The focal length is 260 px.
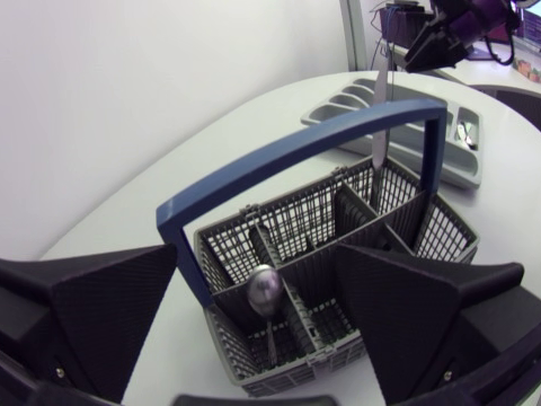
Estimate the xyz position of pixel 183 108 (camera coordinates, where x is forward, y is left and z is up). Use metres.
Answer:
(0.635, 0.238, 0.256)

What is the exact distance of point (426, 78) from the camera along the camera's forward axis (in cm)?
67.7

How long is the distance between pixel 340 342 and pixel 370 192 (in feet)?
0.603

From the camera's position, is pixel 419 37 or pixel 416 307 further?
pixel 419 37

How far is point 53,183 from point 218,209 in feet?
1.333

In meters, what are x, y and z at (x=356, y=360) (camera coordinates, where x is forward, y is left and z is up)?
(0.218, -0.091, -0.163)

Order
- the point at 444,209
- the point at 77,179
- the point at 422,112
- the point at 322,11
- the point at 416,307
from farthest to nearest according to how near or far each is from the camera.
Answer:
the point at 322,11 > the point at 77,179 > the point at 444,209 > the point at 422,112 > the point at 416,307

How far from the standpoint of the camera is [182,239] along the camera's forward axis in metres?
0.130

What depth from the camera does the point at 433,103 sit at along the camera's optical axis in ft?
0.474

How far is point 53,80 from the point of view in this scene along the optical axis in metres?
0.346

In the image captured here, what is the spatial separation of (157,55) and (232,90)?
27.7 cm

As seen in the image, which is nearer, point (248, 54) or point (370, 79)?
point (370, 79)

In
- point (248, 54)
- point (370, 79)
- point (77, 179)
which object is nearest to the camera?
point (77, 179)

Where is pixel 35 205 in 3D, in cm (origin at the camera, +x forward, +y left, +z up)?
(40.1, 53.5, -2.0)

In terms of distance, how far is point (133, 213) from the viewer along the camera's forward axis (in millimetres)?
472

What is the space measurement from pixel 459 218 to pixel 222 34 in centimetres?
74.1

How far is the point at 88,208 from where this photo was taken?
0.520 meters

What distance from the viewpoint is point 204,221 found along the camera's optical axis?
16.35 inches

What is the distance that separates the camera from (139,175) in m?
0.577

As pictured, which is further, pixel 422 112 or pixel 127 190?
pixel 127 190

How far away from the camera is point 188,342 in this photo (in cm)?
26.8

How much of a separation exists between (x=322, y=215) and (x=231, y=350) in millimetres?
175
